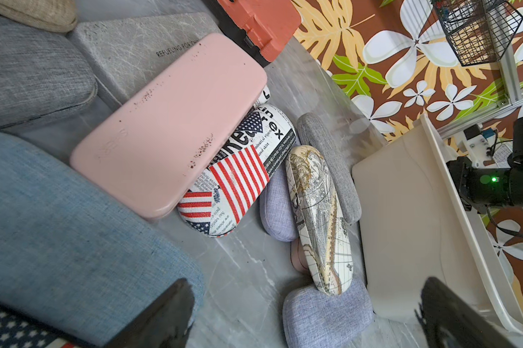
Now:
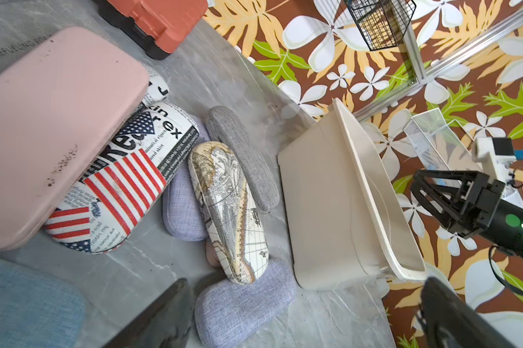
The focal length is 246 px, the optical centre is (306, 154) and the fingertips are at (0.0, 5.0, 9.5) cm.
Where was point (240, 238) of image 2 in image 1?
[330, 246]
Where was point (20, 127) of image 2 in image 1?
[176, 114]
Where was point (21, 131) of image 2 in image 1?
[176, 117]
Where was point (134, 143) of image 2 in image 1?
[247, 139]
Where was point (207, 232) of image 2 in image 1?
[298, 234]
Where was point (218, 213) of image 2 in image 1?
[312, 217]
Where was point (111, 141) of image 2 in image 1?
[231, 135]
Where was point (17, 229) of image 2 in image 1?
[167, 202]
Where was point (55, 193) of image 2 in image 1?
[195, 175]
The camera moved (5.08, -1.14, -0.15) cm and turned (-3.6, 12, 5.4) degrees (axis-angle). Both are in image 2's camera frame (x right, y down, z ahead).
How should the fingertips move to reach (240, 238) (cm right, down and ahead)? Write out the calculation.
In image 1: (330, 246)
Lens distortion: small
Corrected for the turn = (330, 246) rotated by (3.6, -12, -5.4) degrees = (286, 228)
Disparity in x = 286 - 240 = 46 px
Pixels from centre = 286 - 306 = -20 px
Depth = (focal length * move right - pixels from centre * move ahead) / disparity = (246 * 5.08 - (-20) * (-0.15)) / 46 = (1249.68 - 3) / 46 = 1246.68 / 46 = 27.1 cm
Right of the camera ≈ -7.3 cm
Down from the camera ≈ 8.7 cm
Offset = (right, down, depth) - fingertips = (-7.3, 8.7, 27.1) - (0.0, 5.0, 9.5) = (-7.3, 3.7, 17.6) cm
Is that point where the fingertips would close? no
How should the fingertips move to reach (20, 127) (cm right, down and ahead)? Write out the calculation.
In image 1: (176, 114)
Lens distortion: small
Corrected for the turn = (176, 114) rotated by (3.6, -12, -5.4) degrees = (94, 108)
Disparity in x = 94 - 20 = 74 px
Pixels from centre = 94 - 306 = -212 px
Depth = (focal length * move right - pixels from centre * move ahead) / disparity = (246 * 5.08 - (-212) * (-0.15)) / 74 = (1249.68 - 31.8) / 74 = 1217.88 / 74 = 16.5 cm
Right of the camera ≈ -19.3 cm
Down from the camera ≈ -1.7 cm
Offset = (right, down, depth) - fingertips = (-19.3, -1.7, 16.5) - (0.0, 5.0, 9.5) = (-19.3, -6.7, 7.0) cm
Is that point where the fingertips would close? no
